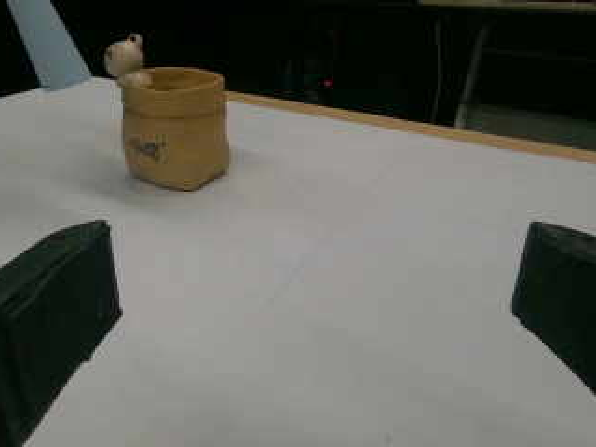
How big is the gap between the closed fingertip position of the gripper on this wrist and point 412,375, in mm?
98

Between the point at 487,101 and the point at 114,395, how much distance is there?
1698mm

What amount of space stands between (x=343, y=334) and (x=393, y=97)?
1.636 metres

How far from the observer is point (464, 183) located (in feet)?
1.088

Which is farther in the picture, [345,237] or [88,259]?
[345,237]

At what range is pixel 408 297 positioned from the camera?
0.217m

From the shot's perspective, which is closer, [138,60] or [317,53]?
[138,60]

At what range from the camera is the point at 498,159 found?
37.4 centimetres

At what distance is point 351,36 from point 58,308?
188.3cm

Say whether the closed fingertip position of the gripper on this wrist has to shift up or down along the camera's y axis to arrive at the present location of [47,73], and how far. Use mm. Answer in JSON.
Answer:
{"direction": "up", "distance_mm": 98}

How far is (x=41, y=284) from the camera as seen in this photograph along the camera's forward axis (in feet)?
0.202

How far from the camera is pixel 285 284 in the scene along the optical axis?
0.222m

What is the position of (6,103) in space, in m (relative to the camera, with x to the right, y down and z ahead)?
(-0.362, -0.149, 0.484)

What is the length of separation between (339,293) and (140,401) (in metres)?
0.109

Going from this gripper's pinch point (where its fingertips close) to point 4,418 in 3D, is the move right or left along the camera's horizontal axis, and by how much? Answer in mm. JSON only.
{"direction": "left", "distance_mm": 45}

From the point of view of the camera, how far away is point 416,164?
0.359 meters

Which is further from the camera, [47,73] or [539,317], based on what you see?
[47,73]

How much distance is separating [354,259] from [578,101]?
5.187ft

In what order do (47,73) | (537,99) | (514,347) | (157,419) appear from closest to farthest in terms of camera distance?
1. (157,419)
2. (514,347)
3. (47,73)
4. (537,99)

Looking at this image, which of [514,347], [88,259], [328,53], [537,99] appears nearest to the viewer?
[88,259]

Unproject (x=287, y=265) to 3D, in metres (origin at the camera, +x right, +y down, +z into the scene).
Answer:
(-0.006, 0.024, 0.236)

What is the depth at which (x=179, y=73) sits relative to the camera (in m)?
0.324

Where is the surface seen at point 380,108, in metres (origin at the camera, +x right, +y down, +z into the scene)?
(0.352, -0.489, 1.745)

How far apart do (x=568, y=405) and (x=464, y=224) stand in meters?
0.134

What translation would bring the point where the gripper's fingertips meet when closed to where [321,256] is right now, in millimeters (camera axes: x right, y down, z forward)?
(10, 13, 131)

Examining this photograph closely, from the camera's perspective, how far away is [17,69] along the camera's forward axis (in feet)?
3.580

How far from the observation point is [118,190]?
304 mm
